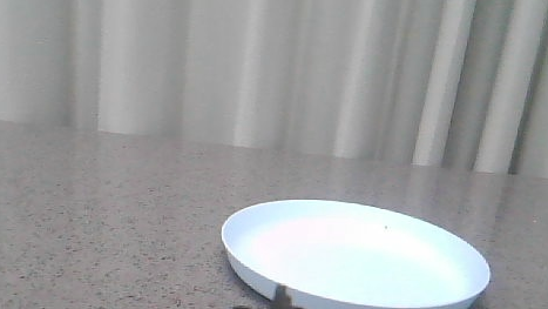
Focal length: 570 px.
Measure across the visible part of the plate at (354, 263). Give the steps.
Physical size ≈ 17.3 cm
Opposite edges: (223, 242), (486, 286)
Size in the image = √((486 − 223)² + (286 − 242)²) = 267 px
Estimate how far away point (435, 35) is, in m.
0.713
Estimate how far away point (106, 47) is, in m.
0.708
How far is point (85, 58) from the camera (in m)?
0.728
